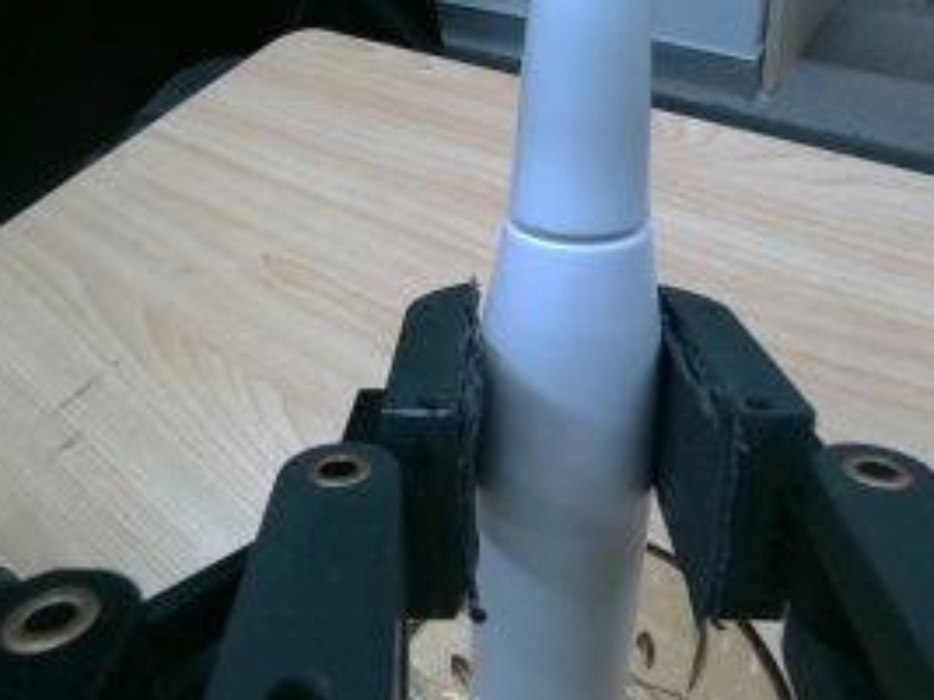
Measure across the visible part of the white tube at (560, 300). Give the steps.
Actual size ≈ 2.0 cm
Edges: (488, 299), (656, 303)
Apparent size = √((656 - 488)² + (303 - 299)²) = 168 px
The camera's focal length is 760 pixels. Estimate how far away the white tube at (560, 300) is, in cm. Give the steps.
Depth = focal length × actual size / apparent size = 760 × 2.0 / 168 = 9.0 cm
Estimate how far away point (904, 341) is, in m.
0.278
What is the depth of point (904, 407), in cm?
26.0
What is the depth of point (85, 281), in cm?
36.7
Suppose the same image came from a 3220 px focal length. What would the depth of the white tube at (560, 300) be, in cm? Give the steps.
Depth = focal length × actual size / apparent size = 3220 × 2.0 / 168 = 38.3 cm
